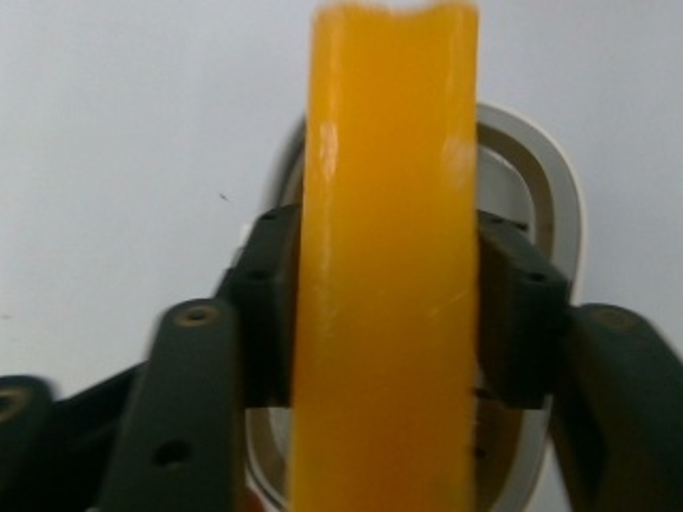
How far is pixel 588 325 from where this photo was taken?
72 millimetres

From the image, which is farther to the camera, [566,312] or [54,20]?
[54,20]

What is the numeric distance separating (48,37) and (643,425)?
0.816 feet

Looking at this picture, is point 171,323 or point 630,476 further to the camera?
point 171,323

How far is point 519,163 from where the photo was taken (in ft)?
0.56

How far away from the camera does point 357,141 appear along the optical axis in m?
0.08

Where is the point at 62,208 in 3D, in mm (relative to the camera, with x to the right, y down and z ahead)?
(-115, -20, 192)

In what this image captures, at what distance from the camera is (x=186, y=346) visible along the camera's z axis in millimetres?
68

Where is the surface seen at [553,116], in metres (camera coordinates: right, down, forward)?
(0.079, -0.052, 0.171)

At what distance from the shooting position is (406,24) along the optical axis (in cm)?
8.2

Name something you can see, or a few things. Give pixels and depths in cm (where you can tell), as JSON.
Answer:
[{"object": "white dish", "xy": [549, 203], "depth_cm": 16.8}, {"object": "orange block", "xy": [391, 265]}]

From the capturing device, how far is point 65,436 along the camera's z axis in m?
0.06

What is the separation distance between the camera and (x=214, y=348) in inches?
2.68

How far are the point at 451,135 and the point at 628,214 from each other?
0.395 ft

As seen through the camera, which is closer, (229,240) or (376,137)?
(376,137)

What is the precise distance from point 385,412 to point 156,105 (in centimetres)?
16.8

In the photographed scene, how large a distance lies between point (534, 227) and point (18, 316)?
8.13 inches

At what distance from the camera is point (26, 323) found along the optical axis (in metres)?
0.19
